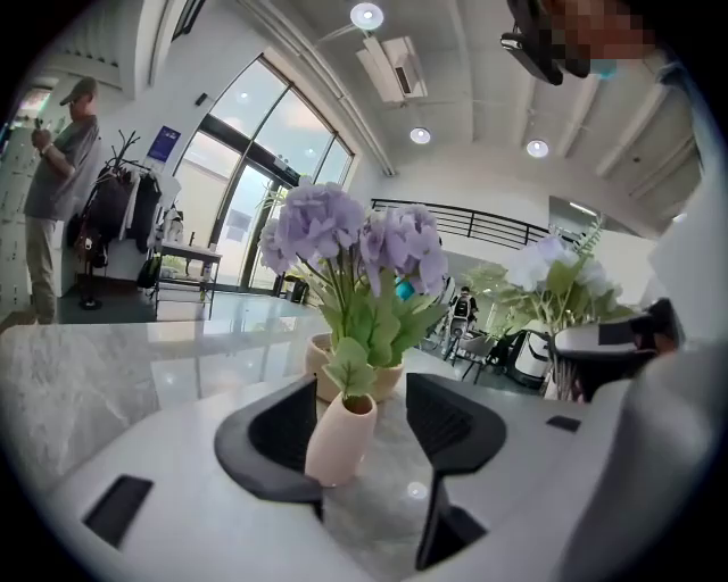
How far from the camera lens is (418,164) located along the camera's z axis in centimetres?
384.2

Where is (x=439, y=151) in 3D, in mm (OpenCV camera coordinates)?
(2079, -3661, 3570)

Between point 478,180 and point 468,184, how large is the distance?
1.008 feet

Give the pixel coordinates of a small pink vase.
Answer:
[339,438]

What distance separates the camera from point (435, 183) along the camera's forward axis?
3.759 metres

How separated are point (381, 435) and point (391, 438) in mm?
24

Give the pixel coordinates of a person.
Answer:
(61, 194)

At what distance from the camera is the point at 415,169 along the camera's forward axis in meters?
3.899

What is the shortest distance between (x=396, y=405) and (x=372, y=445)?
174 millimetres

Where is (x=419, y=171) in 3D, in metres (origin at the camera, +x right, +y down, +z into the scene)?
(1.539, -3.147, 3.868)

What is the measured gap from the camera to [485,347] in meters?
2.216

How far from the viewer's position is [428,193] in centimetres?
383.9

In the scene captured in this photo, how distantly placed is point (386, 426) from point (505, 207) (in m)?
5.008

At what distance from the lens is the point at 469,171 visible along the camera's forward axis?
11.151ft

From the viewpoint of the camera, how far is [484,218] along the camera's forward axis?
336.1 cm

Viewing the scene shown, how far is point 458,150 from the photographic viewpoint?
3370mm
